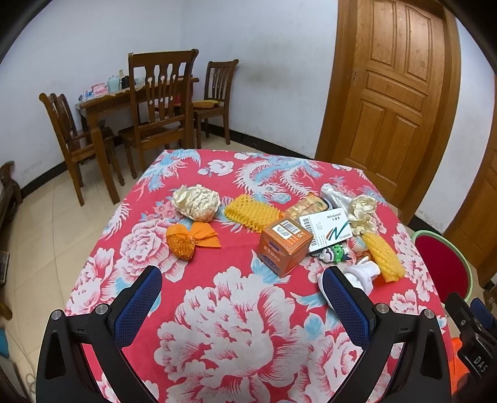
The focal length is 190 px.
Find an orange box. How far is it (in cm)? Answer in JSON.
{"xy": [283, 244], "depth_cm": 19.7}
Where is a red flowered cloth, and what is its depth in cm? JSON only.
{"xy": [228, 330], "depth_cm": 16.8}
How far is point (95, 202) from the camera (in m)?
1.129
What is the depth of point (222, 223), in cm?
28.6
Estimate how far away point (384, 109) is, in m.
1.045
